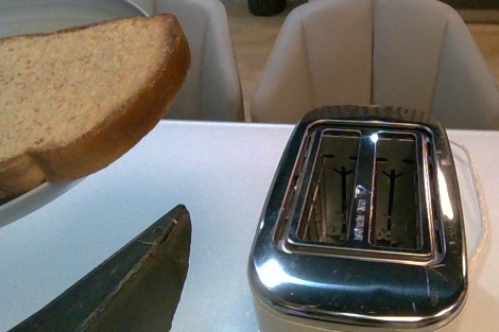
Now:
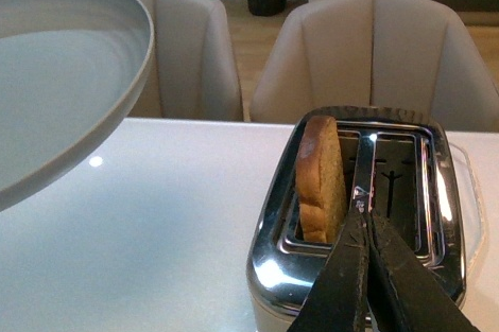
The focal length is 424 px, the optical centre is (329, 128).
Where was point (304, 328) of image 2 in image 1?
on the gripper
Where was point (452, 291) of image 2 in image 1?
on the gripper
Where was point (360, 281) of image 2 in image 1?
on the gripper
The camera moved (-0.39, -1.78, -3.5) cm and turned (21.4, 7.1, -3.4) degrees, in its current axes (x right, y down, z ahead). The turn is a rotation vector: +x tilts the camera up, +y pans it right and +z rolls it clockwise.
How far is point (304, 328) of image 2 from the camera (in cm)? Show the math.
Match in image 1: it moves with the camera, so can't triangulate
Depth: about 6.4 cm
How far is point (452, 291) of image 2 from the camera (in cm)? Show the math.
Match in image 1: it moves with the camera, so can't triangulate
Depth: about 26.0 cm
